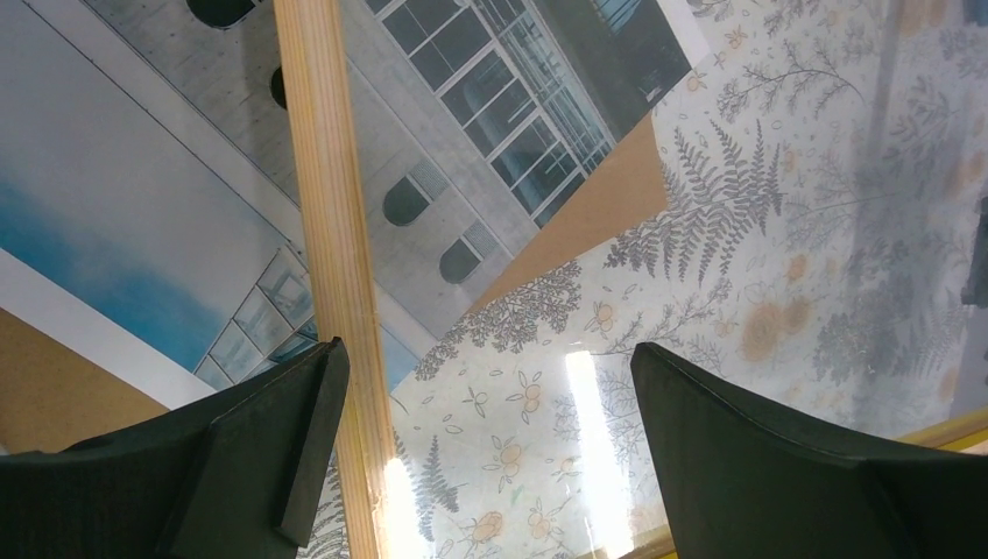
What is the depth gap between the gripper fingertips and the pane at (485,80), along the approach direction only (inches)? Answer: 5.0 inches
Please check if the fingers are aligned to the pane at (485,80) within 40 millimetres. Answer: yes
